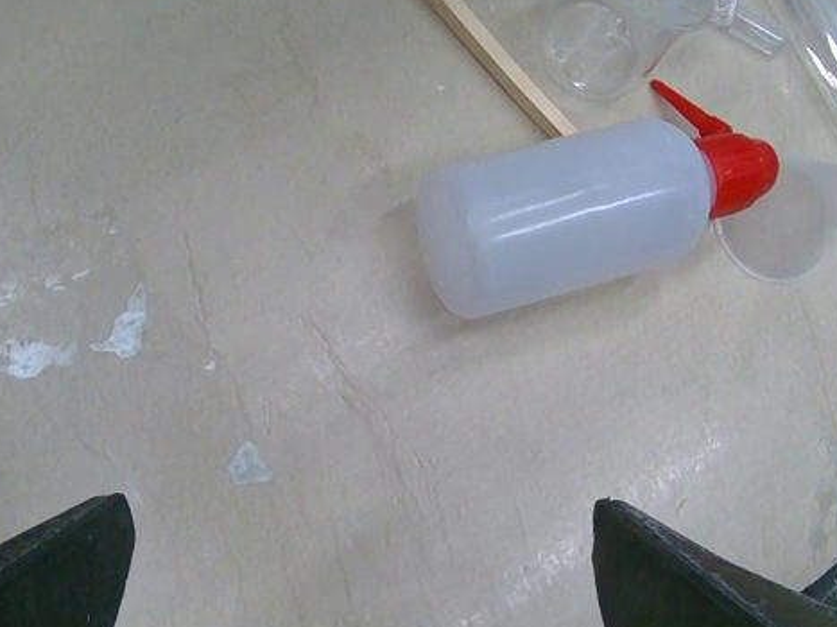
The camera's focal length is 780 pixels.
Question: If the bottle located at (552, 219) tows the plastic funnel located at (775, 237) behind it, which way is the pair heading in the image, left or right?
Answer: left

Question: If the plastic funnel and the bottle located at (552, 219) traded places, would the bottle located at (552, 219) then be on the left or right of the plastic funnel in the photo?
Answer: right

